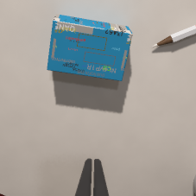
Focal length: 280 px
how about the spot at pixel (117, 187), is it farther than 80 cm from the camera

nope

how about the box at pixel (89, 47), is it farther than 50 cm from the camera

nope

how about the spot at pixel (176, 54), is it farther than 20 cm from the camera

yep

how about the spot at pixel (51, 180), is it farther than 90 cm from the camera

nope

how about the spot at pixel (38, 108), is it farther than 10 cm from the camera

yep

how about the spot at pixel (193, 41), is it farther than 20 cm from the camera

yep

